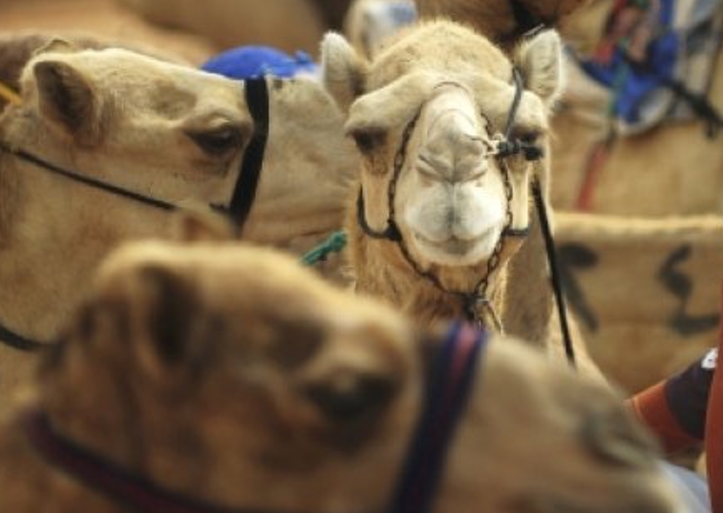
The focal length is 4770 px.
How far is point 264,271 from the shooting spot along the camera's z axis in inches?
192

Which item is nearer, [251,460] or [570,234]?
[251,460]

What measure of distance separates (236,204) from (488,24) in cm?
100

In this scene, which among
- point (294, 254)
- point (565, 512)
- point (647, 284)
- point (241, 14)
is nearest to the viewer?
point (565, 512)

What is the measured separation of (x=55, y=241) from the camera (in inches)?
324

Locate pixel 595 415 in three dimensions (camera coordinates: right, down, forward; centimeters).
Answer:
(23, 16, 479)

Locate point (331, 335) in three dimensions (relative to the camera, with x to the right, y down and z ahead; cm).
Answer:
(-3, 8, 477)

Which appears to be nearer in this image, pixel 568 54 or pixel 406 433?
pixel 406 433

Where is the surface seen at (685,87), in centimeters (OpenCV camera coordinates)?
(85, -44, 1254)

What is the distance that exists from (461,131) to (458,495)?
248 centimetres

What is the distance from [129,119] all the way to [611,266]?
3.96 m

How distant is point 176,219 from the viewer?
325 inches

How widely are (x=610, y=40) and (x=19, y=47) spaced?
2598 mm

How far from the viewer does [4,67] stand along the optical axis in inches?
418

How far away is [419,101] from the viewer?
746cm

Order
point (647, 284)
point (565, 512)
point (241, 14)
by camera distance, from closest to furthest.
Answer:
point (565, 512) → point (647, 284) → point (241, 14)

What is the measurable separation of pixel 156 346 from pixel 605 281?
7.47 metres

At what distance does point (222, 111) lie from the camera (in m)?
8.47

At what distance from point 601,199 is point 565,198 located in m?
0.22

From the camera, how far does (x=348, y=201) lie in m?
8.21

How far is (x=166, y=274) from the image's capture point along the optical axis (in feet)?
15.6

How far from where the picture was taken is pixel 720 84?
12494 mm
